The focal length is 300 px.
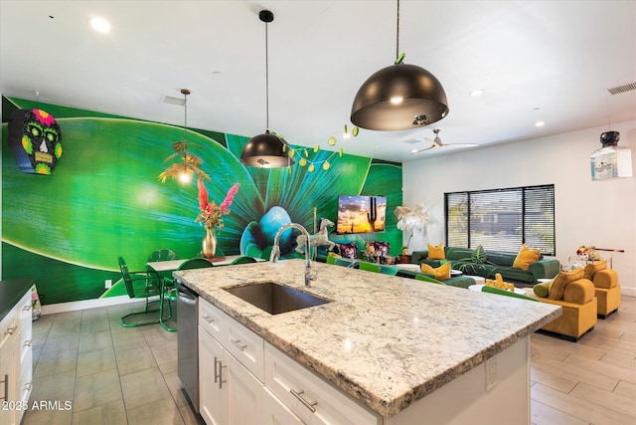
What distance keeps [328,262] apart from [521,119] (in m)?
3.94

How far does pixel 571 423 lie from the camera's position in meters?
2.02

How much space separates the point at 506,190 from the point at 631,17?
15.4ft

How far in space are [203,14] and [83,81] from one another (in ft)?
7.01

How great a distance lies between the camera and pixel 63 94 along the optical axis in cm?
386

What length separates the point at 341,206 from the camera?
7.20 meters

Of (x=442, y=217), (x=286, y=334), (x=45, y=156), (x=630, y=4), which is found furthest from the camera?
(x=442, y=217)

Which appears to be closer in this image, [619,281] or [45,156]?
[45,156]

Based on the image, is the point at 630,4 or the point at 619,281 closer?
the point at 630,4

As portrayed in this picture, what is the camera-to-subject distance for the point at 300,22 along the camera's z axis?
2.48 m

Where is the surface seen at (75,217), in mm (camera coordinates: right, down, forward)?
(-3521, 72, 4375)

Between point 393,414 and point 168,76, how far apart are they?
382 cm

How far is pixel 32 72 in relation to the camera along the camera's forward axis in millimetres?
3295

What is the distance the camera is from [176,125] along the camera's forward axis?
5.16 m

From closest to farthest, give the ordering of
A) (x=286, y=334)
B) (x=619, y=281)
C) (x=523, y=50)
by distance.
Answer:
(x=286, y=334), (x=523, y=50), (x=619, y=281)

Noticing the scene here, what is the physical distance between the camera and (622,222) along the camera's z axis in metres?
5.12

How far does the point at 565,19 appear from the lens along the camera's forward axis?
2441 millimetres

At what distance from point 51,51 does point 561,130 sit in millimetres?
7576

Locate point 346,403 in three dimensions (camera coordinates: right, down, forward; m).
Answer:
(0.08, 0.52, 0.82)

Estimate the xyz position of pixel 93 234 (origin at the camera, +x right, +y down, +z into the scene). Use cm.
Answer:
(-335, 33, 451)

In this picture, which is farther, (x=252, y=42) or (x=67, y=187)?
(x=67, y=187)

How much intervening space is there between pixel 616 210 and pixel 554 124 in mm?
1815

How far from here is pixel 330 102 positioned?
4.18 metres
